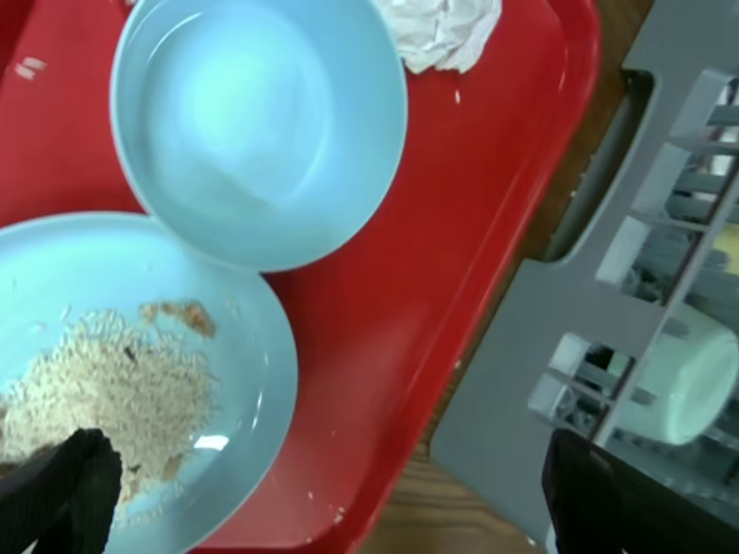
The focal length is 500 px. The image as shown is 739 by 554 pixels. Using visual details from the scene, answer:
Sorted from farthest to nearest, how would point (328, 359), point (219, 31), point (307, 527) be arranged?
point (307, 527) > point (328, 359) > point (219, 31)

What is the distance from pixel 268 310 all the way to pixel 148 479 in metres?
0.10

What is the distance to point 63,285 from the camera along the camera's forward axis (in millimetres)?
199

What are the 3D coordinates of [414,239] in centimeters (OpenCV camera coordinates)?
(2.7, -2.3, 30.5)

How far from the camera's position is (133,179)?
0.16m

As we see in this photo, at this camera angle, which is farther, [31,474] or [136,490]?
[136,490]

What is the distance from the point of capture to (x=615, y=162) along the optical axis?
37.5cm

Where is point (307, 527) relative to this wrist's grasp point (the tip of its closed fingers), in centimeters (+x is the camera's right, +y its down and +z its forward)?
(-3.3, 13.2, 23.3)

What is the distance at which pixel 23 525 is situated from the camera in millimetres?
65

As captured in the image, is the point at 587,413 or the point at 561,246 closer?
the point at 587,413

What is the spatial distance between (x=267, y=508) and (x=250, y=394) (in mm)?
88

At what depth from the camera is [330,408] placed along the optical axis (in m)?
0.31

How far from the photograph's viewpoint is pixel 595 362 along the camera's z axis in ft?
1.14

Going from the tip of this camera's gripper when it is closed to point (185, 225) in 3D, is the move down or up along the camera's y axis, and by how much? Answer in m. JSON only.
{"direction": "up", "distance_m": 0.055}

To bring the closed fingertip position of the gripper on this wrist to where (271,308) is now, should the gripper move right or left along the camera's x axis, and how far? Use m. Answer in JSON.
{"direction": "left", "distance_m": 0.040}

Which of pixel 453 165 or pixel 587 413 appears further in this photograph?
pixel 587 413

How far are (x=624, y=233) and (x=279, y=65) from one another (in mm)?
248

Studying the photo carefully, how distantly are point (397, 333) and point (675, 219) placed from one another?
0.20 m

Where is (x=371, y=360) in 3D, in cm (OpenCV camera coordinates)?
(0.1, 5.3, 31.5)

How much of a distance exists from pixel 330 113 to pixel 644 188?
0.736 ft

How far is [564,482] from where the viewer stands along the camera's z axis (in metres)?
0.09

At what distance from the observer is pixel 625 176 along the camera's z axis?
1.155 ft

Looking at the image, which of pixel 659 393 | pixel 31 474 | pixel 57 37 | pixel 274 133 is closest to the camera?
pixel 31 474

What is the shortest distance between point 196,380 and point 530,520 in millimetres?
233

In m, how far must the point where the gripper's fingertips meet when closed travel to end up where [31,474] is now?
0.05

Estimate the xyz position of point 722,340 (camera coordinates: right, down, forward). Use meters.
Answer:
(0.257, 0.047, 0.382)

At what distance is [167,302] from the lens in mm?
225
